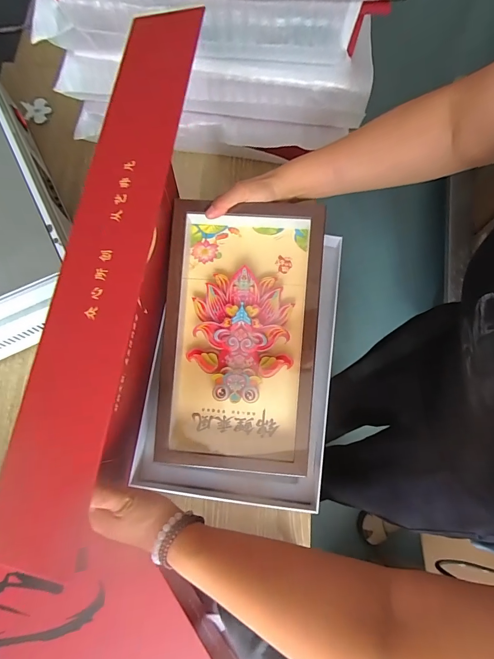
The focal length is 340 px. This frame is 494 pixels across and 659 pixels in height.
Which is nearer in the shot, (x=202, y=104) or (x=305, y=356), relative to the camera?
(x=305, y=356)

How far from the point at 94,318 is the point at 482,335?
25.8 centimetres

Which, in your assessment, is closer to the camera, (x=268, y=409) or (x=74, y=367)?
(x=74, y=367)

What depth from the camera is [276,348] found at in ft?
1.539

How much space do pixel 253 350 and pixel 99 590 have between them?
1.087 ft

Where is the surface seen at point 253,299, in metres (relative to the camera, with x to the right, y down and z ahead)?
(0.008, -0.039, 0.464)

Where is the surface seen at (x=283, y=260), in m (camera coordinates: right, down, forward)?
(0.052, -0.095, 0.487)

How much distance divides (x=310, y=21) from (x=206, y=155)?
256 millimetres

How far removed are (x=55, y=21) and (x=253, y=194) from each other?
0.354 meters

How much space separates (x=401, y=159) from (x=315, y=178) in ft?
0.325

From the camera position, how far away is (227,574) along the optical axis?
26.4 cm

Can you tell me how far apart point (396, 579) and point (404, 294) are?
0.596 m

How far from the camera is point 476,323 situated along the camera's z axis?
240mm

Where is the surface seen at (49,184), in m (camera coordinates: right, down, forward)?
(-0.330, -0.239, 0.593)

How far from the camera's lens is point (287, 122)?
22.84 inches

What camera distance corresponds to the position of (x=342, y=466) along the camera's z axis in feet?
1.960

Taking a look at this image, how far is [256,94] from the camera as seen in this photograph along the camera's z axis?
541 mm

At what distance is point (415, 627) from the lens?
0.632ft

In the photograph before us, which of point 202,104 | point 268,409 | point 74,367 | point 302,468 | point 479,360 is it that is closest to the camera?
point 74,367

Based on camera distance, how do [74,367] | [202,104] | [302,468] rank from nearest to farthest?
[74,367] → [302,468] → [202,104]

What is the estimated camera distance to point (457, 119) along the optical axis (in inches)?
12.89

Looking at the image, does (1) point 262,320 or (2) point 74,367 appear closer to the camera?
(2) point 74,367

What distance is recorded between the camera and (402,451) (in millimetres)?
462
